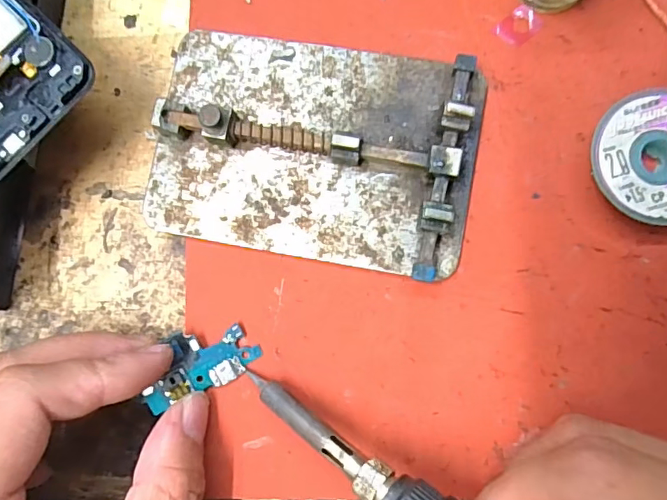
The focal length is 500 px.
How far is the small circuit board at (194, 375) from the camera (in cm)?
18.1
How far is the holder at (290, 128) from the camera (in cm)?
18.1
